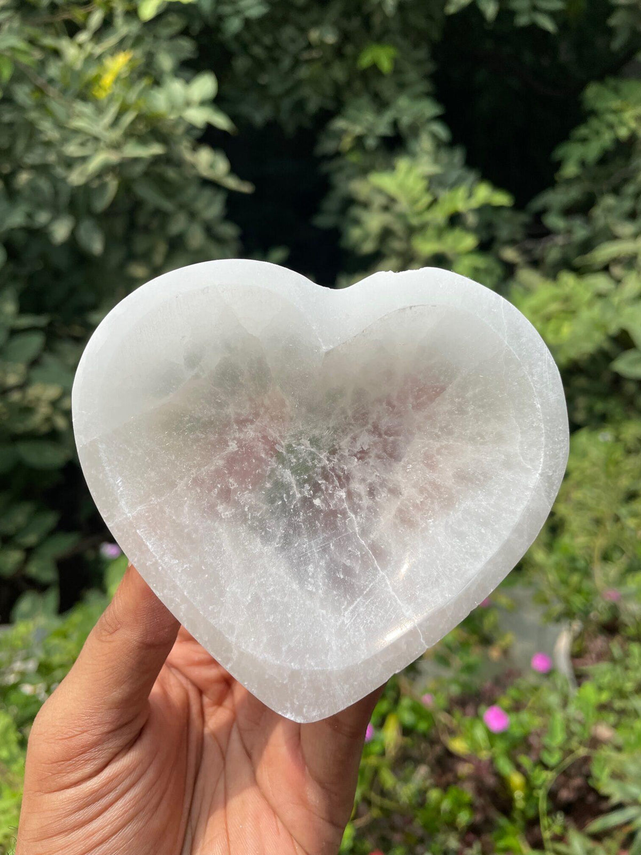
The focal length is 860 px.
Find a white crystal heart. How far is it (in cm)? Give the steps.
Position in the image: (319, 461)
Edges: (76, 438), (558, 486)
Span in the image = √((558 − 76)² + (486 − 438)²) = 484 px
Actual span ≈ 14.5 cm
Depth = focal length × actual span / span in the image = 860 × 14.5 / 484 = 25.8 cm
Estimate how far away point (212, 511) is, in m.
0.258
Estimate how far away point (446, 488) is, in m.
0.263
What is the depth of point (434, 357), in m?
0.259
